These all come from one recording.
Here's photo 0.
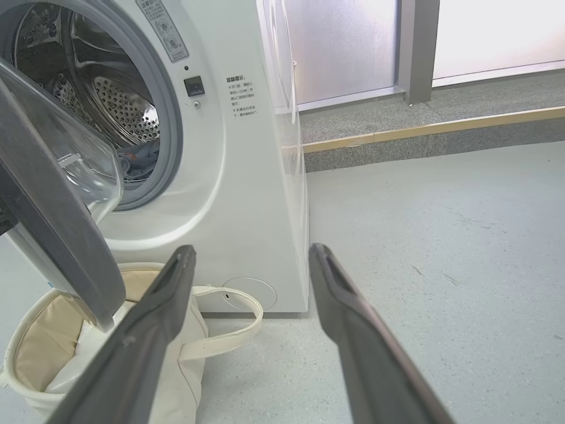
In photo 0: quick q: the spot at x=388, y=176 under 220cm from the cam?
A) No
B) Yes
B)
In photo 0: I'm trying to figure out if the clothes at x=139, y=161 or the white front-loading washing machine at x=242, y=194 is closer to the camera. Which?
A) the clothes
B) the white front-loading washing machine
B)
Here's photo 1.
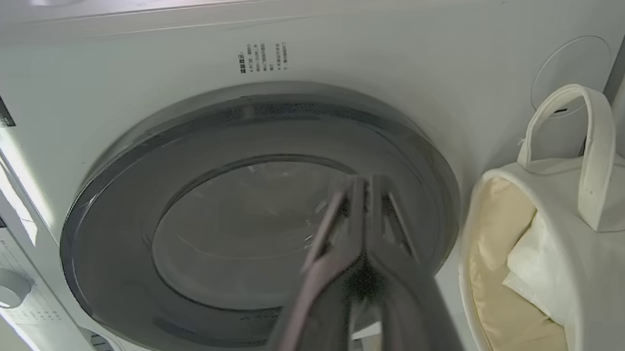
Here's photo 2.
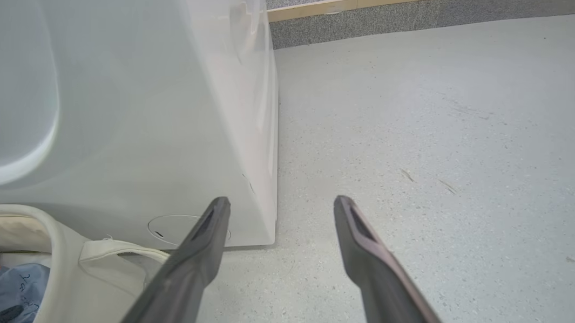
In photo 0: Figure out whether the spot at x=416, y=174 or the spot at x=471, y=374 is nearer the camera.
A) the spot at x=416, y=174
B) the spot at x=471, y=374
B)
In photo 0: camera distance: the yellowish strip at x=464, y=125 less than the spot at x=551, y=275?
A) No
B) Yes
A)
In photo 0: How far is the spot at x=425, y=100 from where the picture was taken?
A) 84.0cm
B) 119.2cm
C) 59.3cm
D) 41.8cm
B)
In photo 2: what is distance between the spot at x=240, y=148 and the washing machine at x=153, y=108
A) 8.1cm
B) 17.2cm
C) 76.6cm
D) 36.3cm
A)
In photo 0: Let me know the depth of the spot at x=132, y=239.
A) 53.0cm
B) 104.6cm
A)
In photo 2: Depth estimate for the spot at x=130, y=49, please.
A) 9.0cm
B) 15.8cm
B)
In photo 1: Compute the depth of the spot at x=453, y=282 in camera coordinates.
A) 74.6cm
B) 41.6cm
A)
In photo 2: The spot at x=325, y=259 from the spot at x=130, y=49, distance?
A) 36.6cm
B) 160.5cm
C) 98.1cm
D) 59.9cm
A)
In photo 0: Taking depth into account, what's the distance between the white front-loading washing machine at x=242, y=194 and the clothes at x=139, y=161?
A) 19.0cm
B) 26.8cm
B)
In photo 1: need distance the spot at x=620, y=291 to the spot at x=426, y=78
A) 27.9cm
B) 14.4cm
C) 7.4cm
A)
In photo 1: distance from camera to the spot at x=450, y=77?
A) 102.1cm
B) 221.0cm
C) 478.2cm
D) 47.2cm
D)
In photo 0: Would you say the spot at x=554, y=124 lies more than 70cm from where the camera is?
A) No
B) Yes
B)
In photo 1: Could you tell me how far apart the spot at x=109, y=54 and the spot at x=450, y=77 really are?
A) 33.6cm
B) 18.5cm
A)
